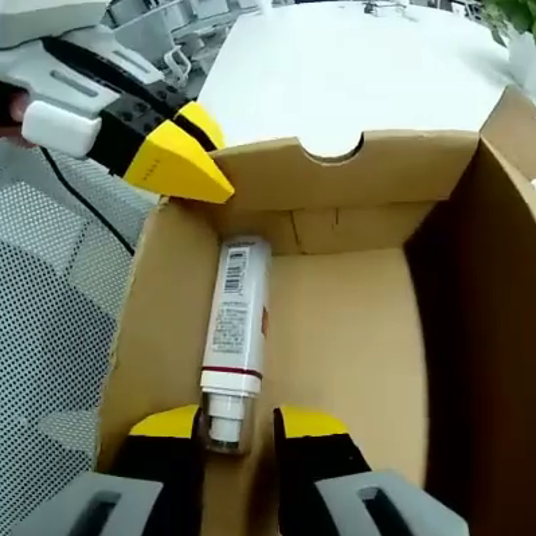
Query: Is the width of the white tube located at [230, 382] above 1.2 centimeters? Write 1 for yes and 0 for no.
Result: 1
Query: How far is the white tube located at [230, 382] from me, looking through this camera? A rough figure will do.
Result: 13 centimeters, roughly.
